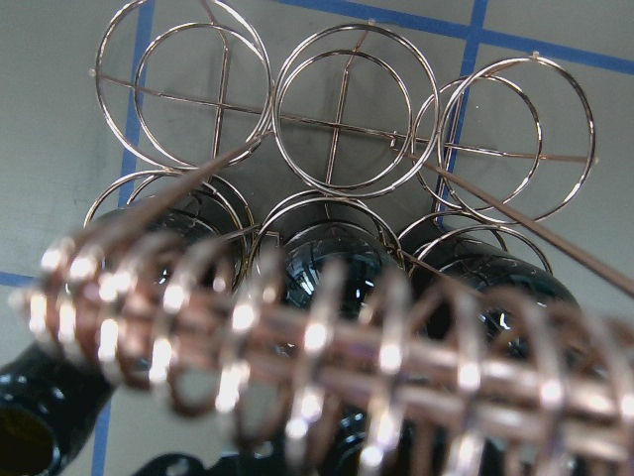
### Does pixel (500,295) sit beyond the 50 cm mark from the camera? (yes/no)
no

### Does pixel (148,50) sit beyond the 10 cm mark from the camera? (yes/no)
yes

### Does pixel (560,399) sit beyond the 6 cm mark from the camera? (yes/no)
yes

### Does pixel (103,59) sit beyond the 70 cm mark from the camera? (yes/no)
no

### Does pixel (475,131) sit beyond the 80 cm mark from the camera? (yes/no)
no

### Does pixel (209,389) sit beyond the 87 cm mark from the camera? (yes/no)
no

